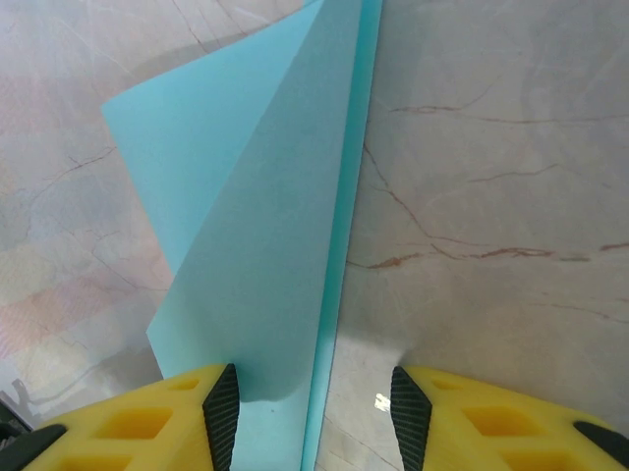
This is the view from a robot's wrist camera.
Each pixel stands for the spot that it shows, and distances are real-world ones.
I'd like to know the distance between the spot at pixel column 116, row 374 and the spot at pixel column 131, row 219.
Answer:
10.4 cm.
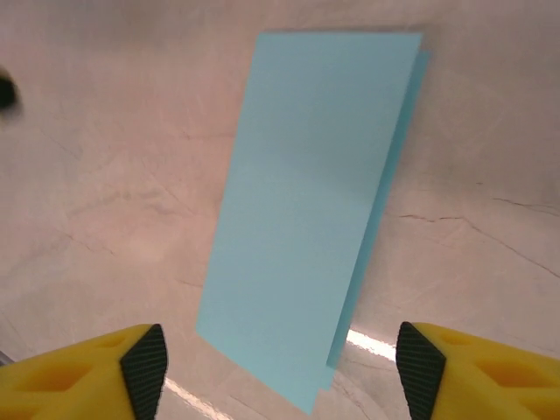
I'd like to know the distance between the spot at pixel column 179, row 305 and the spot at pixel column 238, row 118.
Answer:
13.5 cm.
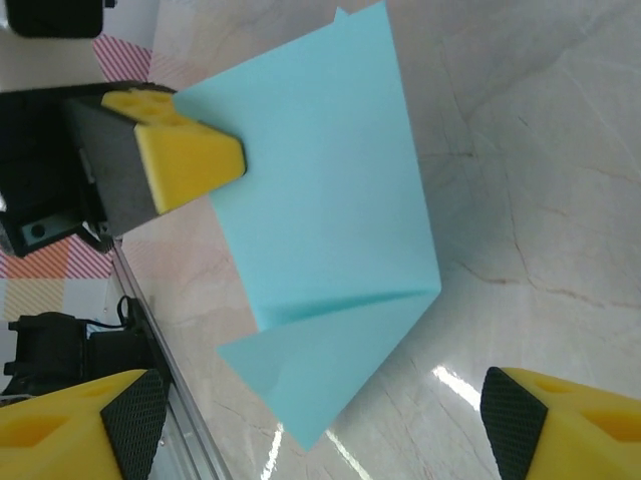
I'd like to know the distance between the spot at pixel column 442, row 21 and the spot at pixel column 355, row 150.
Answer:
9.3 cm.
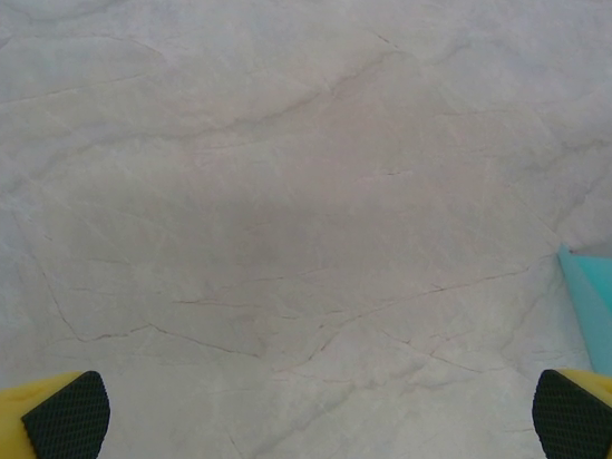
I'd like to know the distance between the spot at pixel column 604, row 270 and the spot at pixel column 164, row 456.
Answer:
28.2 cm.
